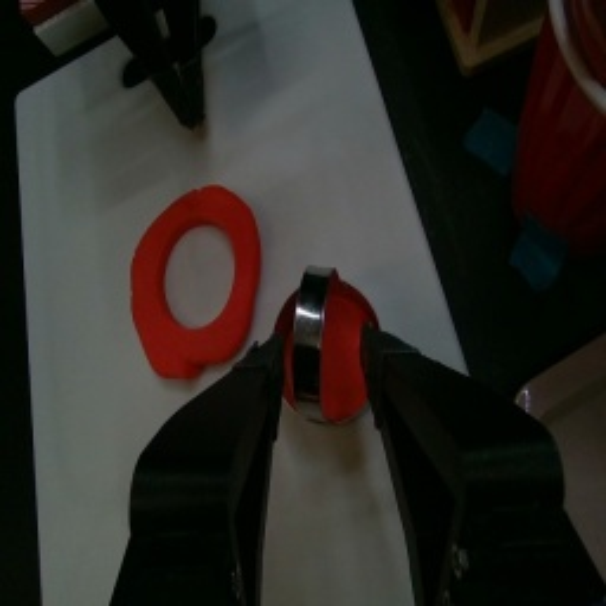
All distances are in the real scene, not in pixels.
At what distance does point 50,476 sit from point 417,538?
22.5 centimetres

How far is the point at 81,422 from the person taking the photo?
0.23 metres

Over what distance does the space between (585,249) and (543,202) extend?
32 mm

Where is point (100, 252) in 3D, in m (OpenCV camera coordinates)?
(-0.140, -0.025, 0.252)

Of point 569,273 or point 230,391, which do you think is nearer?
point 230,391

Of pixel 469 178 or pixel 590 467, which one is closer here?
pixel 590 467

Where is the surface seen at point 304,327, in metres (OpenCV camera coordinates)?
(0.000, 0.008, 0.144)

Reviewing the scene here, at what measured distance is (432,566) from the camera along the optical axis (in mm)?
98

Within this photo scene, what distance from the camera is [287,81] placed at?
0.823 ft

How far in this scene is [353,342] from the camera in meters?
0.16

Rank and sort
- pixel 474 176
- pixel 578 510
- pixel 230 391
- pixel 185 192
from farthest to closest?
pixel 185 192 → pixel 474 176 → pixel 578 510 → pixel 230 391

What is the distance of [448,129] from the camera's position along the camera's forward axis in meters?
0.22

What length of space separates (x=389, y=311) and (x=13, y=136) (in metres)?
0.31

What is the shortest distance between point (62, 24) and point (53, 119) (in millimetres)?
57

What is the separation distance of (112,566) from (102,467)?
0.04m

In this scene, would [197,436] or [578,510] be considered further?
[578,510]

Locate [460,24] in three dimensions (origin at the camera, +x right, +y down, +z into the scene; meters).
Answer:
(0.093, -0.124, 0.221)

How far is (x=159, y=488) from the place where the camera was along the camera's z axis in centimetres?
7.1

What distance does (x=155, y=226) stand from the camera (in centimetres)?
23.9

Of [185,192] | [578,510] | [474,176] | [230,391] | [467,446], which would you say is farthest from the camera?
[185,192]

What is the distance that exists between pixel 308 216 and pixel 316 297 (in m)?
0.09

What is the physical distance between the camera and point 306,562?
18.5 centimetres

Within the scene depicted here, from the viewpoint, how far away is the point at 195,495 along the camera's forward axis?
70 millimetres
